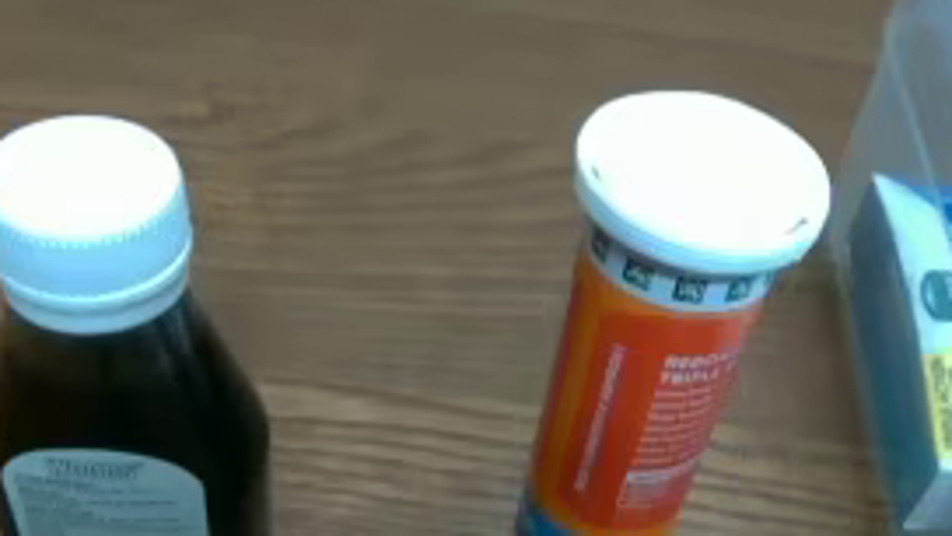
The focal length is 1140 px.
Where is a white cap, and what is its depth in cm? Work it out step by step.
Position in the image: (82, 194)
Edge pixels: (64, 116), (107, 329)
Size in the image = sqrt((107 - 64)^2 + (329 - 116)^2) = 217 px
Physical size: about 3.4 cm
Depth = focal length * physical size / size in the image = 1140 * 3.4 / 217 = 17.9 cm
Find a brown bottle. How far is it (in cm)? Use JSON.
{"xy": [120, 418], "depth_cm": 18.6}
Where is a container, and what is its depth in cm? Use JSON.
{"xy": [705, 183], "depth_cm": 14.5}
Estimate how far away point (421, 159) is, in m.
0.367
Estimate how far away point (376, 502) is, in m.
0.272
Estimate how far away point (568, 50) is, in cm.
42.3
